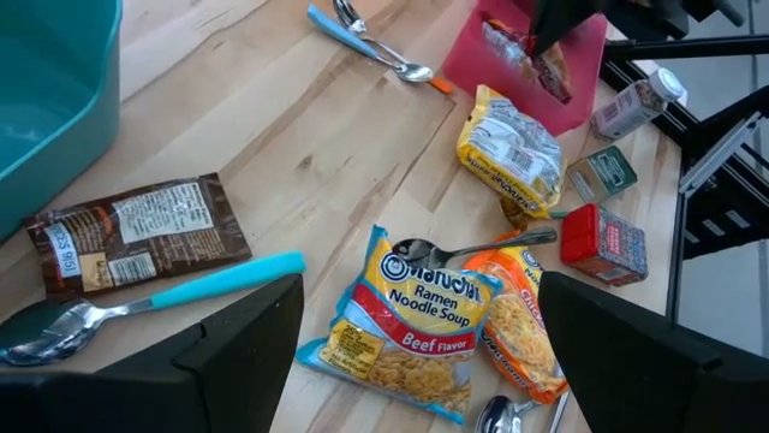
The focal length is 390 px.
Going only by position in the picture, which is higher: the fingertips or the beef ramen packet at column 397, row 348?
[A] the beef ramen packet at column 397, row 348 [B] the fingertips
[B] the fingertips
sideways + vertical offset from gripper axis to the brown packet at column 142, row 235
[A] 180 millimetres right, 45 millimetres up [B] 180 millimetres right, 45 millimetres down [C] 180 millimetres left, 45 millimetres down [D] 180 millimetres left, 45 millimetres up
[C] 180 millimetres left, 45 millimetres down
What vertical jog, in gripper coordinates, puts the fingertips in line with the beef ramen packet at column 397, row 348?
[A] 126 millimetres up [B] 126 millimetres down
[B] 126 millimetres down
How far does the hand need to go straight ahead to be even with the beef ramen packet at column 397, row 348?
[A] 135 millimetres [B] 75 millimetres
[A] 135 millimetres
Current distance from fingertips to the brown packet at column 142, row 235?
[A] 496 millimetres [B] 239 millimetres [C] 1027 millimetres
[B] 239 millimetres
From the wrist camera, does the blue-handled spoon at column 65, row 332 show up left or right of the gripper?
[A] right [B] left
[B] left
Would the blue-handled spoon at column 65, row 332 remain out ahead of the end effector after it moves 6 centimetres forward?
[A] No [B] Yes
[B] Yes
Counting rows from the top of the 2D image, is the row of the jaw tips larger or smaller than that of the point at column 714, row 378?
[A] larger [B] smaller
[B] smaller
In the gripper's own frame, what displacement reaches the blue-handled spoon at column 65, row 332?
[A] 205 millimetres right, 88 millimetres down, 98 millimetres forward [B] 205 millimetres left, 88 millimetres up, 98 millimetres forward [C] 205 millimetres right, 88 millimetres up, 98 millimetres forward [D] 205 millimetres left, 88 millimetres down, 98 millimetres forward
[D] 205 millimetres left, 88 millimetres down, 98 millimetres forward
